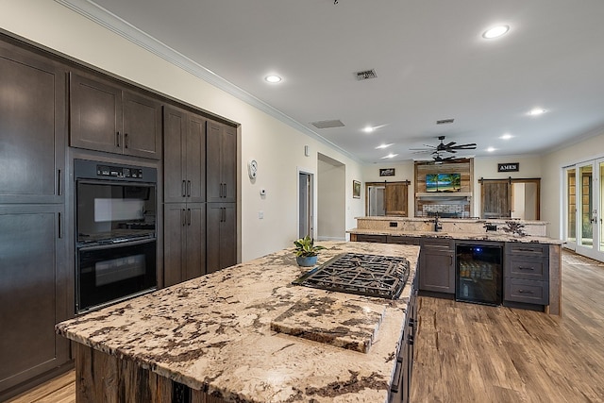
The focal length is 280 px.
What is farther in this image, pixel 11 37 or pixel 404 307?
pixel 11 37

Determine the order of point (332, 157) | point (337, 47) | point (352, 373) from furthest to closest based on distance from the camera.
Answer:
point (332, 157) → point (337, 47) → point (352, 373)

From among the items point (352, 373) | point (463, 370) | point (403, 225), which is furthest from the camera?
point (403, 225)

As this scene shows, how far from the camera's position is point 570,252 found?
688cm

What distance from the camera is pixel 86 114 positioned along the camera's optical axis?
2094 millimetres

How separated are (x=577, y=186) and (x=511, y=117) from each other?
3688 mm

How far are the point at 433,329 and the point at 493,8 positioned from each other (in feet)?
9.31

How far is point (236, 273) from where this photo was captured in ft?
5.50

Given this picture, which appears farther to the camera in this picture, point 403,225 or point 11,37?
point 403,225

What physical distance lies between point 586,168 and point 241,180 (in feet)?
25.1

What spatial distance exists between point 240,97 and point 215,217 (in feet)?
5.18

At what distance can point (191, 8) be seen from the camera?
6.86 feet

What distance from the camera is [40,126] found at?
186 centimetres

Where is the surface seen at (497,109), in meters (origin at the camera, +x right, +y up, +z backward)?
(2.99, 1.41, -4.32)

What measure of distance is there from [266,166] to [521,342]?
355cm

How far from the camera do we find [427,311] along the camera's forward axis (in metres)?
3.34

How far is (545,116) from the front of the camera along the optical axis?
15.5ft

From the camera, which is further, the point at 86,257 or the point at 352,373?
the point at 86,257

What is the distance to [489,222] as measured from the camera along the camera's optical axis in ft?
13.0

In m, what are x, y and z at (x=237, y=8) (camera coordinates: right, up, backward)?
(-0.48, 1.42, -2.10)

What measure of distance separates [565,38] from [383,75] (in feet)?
5.08

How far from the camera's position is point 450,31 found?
7.72 ft

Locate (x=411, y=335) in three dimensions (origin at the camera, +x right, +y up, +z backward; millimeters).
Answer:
(593, -729, -1541)
